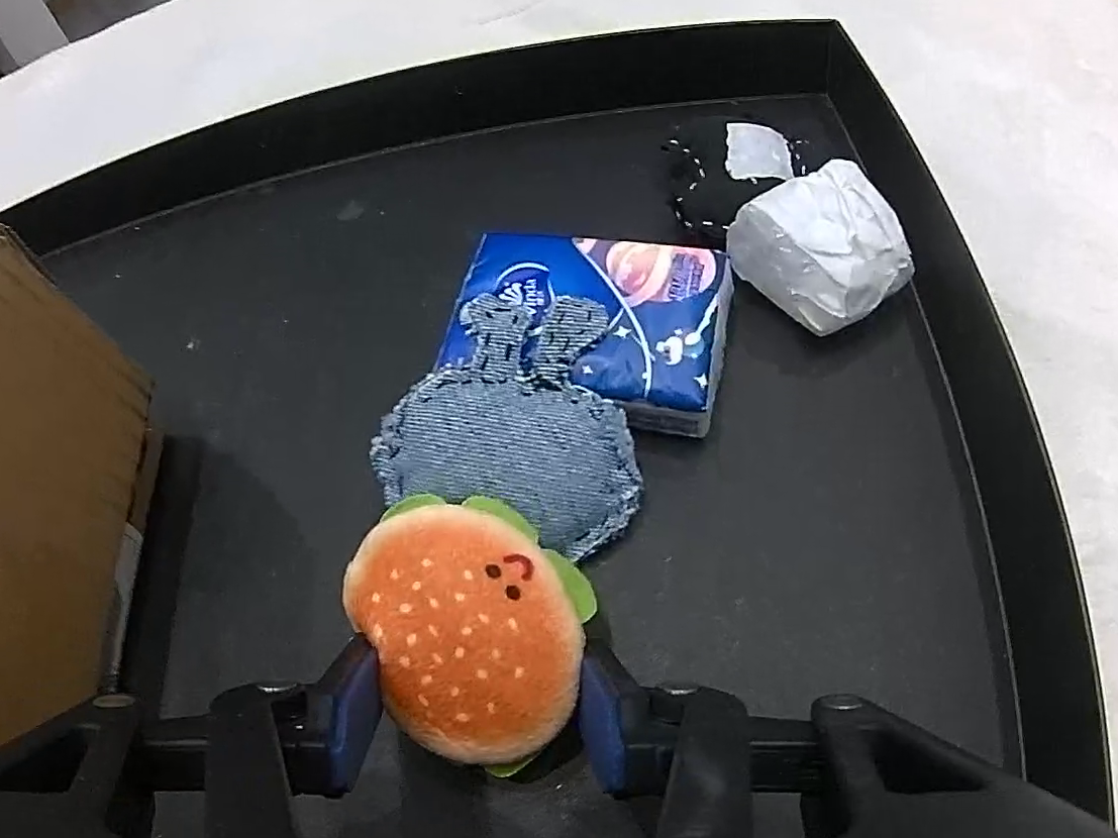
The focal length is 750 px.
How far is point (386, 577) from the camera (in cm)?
13.6
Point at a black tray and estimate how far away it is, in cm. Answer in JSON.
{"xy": [861, 528], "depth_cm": 16.9}
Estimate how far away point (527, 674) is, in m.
0.125
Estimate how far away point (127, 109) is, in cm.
40.5
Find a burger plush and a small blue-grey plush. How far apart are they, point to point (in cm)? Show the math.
Burger plush: at (474, 619), depth ≈ 12.9 cm
Small blue-grey plush: at (497, 428), depth ≈ 17.9 cm
Difference in the image plane ≈ 3.6 cm
Depth difference = 17.9 - 12.9 = 5.0 cm
Distance = sqrt(difference in the image plane^2 + depth difference^2) = sqrt(3.6^2 + 5.0^2) = 6.2 cm
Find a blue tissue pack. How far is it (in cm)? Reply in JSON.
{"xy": [665, 296], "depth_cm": 18.8}
